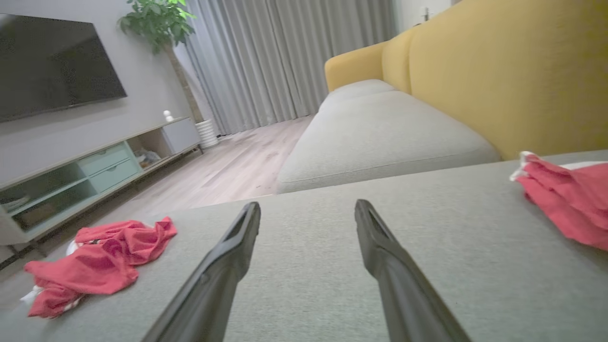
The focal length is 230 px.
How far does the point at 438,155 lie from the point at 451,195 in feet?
0.883

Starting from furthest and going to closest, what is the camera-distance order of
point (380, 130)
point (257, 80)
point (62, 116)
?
1. point (257, 80)
2. point (62, 116)
3. point (380, 130)

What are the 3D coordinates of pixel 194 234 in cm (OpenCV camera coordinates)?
(-18.5, 7.4, 39.3)

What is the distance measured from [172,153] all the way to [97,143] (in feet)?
2.146

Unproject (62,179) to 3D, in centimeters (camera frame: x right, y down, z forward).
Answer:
(-179.7, -8.8, 167.8)

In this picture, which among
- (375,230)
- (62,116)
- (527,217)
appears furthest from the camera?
(62,116)

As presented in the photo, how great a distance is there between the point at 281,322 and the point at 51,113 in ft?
8.665

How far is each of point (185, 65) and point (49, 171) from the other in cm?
251.4

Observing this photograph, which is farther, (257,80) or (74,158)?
(257,80)

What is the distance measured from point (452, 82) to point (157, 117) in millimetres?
3043

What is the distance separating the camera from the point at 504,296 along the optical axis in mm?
175

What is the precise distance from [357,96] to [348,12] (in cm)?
223.0

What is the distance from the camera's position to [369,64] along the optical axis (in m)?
2.426

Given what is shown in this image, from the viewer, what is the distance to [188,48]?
3.432m

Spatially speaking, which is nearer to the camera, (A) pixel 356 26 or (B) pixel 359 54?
(B) pixel 359 54

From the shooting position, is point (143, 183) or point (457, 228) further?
point (143, 183)

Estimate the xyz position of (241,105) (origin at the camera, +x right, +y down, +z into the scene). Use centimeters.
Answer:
(-100.2, -136.6, 372.6)

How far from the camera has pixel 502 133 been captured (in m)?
0.525

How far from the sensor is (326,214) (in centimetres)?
33.8

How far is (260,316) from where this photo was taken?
216 millimetres

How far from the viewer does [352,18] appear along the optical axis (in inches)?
117.72

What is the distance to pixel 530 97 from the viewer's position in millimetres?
437

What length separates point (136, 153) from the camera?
2.381 metres
